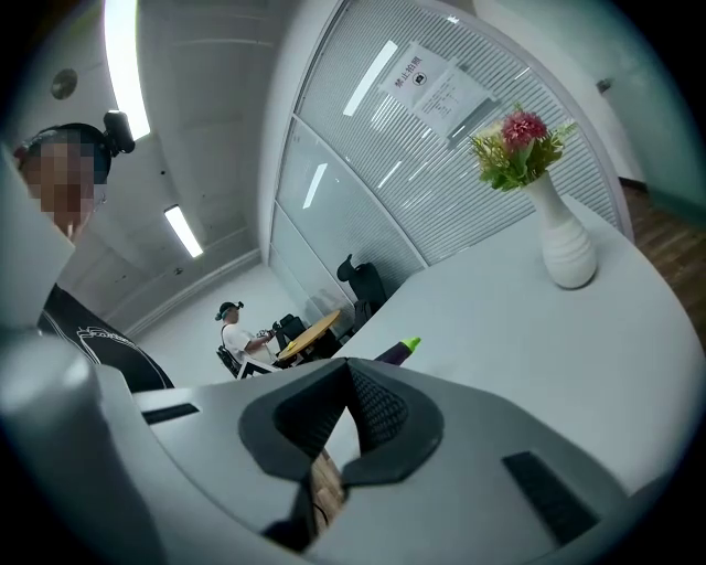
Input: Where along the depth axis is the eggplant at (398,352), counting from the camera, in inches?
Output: Around 10.4 in.
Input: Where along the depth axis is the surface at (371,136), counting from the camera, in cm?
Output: Around 83.9 cm.
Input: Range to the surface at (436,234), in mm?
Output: Around 923 mm.
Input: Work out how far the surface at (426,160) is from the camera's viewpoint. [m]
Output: Around 0.732 m.
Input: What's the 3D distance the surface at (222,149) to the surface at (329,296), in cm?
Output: Around 289.8 cm.
